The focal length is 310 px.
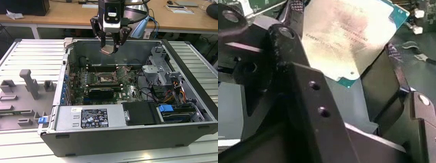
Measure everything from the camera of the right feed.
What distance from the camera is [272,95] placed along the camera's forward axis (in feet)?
0.312

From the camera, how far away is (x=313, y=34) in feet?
0.461

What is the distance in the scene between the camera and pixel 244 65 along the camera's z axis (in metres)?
0.108

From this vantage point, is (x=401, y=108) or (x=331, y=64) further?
(x=331, y=64)

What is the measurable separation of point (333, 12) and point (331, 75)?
3.3 cm

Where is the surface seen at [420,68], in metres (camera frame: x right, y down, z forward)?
(0.094, -0.013, 0.308)

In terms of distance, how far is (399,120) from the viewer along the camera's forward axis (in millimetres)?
113

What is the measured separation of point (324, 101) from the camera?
0.270ft

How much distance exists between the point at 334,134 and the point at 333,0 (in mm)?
77

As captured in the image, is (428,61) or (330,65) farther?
(428,61)

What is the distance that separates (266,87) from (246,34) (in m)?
0.020

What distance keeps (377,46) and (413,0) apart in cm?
19.5

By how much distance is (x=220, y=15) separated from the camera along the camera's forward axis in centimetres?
9.6

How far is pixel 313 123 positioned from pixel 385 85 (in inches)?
2.63

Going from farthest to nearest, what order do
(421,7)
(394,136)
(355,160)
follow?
1. (421,7)
2. (394,136)
3. (355,160)

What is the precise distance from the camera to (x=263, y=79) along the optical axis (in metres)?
0.111

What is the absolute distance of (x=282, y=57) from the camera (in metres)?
0.097

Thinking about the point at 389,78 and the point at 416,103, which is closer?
the point at 416,103

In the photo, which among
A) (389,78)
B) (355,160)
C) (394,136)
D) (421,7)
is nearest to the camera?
(355,160)

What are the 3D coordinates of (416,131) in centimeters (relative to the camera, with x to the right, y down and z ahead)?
(2.8, 1.5, 9.8)

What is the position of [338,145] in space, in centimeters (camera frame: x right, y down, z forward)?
(0.3, 1.4, 7.2)

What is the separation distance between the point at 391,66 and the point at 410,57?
19.8 centimetres

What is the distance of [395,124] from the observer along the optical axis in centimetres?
11.4
